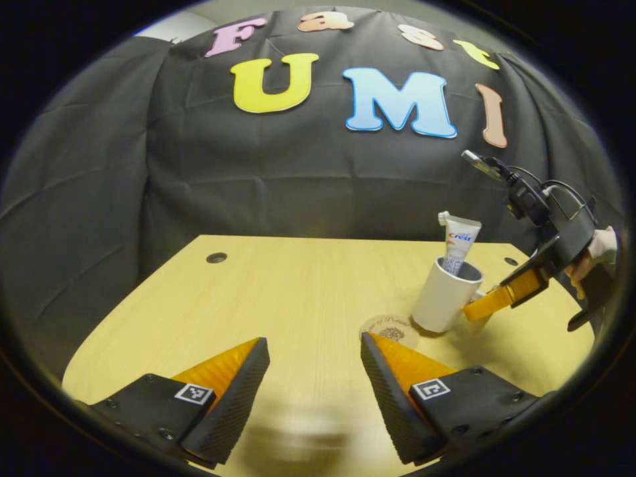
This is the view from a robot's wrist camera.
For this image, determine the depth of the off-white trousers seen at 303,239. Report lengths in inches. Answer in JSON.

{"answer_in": null}

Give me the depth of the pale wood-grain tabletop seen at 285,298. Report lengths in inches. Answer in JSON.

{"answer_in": 16.2}

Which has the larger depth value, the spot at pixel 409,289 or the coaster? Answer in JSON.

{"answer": "spot at pixel 409,289"}

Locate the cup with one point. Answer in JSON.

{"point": [442, 301]}

